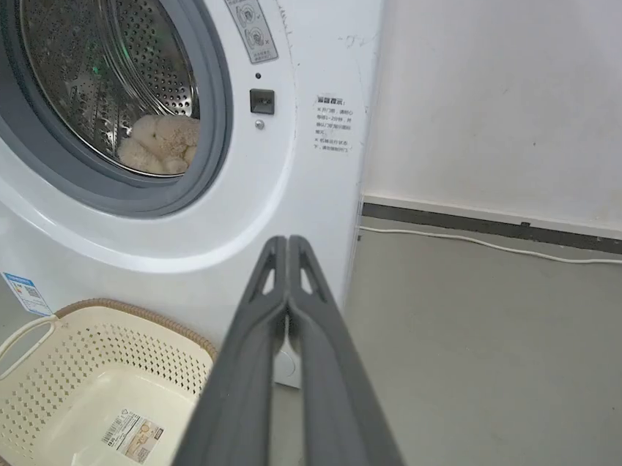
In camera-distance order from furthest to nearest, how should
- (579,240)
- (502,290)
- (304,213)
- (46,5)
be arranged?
1. (579,240)
2. (502,290)
3. (46,5)
4. (304,213)

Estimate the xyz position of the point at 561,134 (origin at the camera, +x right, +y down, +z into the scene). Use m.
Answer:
(0.517, -0.205, 0.775)

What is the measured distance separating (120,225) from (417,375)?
0.545 m

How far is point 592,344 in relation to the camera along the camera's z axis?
0.707 meters

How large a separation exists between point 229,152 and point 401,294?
549 mm

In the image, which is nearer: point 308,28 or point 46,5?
point 308,28

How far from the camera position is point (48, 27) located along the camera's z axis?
0.432m

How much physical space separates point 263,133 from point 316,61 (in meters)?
0.091

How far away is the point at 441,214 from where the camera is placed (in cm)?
93.0

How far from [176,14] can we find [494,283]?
0.794 metres

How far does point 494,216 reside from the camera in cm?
90.1

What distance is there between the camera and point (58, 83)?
47.6 centimetres

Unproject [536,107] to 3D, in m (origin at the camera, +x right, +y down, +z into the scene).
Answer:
(0.456, -0.255, 0.756)

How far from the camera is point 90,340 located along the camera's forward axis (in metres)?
0.563

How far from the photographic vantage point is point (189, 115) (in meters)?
0.582

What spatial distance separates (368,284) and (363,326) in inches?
4.47

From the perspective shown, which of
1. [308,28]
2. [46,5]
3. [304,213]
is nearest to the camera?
[308,28]

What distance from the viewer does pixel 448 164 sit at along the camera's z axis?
86.4 cm

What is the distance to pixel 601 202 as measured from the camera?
2.753 feet

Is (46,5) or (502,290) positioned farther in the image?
(502,290)

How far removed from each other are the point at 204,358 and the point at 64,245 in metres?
0.266

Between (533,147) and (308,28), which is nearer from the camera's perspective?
(308,28)

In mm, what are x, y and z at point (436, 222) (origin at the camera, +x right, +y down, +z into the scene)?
(315, -29, 945)
